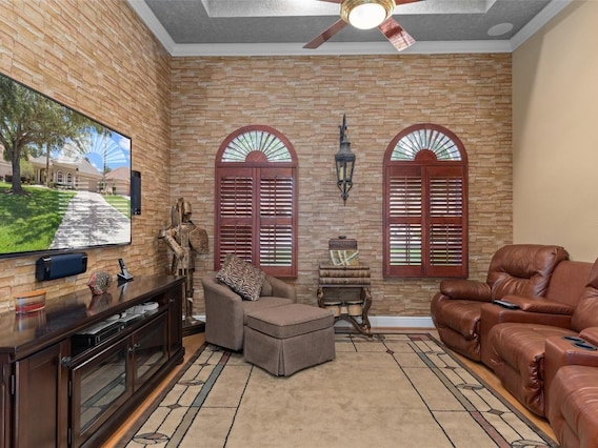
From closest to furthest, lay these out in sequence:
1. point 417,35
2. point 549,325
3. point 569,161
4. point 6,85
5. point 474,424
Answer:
point 6,85 < point 474,424 < point 549,325 < point 569,161 < point 417,35

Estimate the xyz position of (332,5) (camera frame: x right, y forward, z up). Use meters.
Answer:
(0.35, 3.57, 2.32)

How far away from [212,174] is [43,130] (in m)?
2.30

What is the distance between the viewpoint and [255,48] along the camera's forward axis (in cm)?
424

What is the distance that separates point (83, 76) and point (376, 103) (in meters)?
3.14

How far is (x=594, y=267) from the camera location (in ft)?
8.59

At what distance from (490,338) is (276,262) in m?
2.40

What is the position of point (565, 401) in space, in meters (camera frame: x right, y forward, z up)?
(1.38, 1.72, -0.92)

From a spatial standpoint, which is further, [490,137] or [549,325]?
[490,137]

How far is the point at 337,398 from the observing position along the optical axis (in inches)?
96.8

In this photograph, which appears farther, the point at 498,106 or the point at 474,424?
the point at 498,106

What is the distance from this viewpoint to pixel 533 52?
149 inches

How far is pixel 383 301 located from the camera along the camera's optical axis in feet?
13.9

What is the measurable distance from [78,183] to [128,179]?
78cm

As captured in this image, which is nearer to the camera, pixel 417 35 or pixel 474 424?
pixel 474 424

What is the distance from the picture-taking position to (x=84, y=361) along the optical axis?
1.76m

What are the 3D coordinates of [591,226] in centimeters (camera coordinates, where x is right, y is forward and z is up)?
(263, 300, -2)

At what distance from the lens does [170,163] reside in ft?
14.2

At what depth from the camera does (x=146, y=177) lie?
144 inches

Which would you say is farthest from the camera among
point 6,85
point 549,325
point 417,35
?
point 417,35

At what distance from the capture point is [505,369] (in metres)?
2.57

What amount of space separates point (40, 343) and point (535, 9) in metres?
4.97

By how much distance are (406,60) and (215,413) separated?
4.32 metres
